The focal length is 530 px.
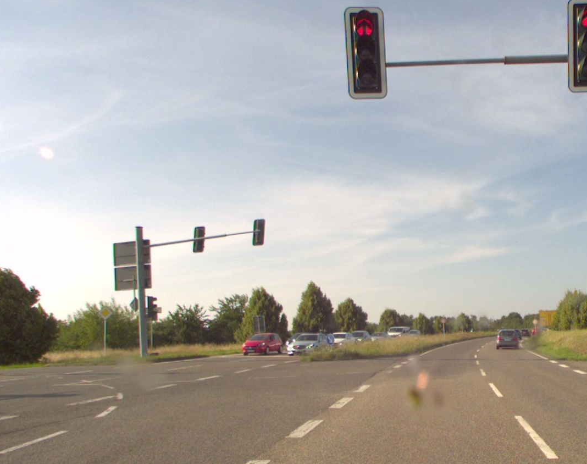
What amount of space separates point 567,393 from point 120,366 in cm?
2286

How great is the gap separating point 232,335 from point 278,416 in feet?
233

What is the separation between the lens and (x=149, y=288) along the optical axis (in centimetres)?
3232

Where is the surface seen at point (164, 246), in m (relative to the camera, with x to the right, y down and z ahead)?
(-6.58, 0.94, 31.97)

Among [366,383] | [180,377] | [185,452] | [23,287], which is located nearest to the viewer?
[185,452]

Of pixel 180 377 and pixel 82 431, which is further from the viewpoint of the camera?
pixel 180 377

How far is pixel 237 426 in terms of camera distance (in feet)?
28.8

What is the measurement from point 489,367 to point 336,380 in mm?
7523

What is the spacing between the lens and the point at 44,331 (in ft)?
152

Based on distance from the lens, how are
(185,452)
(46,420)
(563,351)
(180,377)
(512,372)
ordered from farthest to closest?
(563,351) → (180,377) → (512,372) → (46,420) → (185,452)

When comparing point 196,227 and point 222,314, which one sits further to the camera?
point 222,314

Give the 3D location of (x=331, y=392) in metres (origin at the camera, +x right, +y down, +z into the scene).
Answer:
(0.95, 3.93, 13.09)

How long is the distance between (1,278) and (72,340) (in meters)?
25.1

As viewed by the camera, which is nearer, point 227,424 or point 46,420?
point 227,424

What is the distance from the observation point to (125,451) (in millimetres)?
7262

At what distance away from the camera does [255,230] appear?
98.8ft

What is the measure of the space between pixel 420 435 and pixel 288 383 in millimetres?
9346

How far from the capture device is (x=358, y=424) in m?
8.37

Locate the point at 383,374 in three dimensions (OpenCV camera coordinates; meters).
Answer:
(3.13, 4.89, 18.18)

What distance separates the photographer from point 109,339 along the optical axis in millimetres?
63427

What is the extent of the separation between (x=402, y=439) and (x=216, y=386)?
383 inches

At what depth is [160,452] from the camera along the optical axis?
7185 mm

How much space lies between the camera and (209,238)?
3093cm
